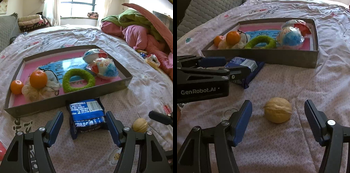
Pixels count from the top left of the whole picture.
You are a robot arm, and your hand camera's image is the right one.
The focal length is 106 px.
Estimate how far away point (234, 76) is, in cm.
12.7
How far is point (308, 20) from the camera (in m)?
0.330
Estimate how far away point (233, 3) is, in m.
0.959
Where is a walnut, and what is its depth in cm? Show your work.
Location: (278, 110)
Endpoints: (263, 110), (292, 110)
Size in the image = 292 − 263 = 29 px
Physical size ≈ 3.4 cm
Depth = focal length × physical size ÷ size in the image = 106 × 3.4 ÷ 29 = 12.4 cm
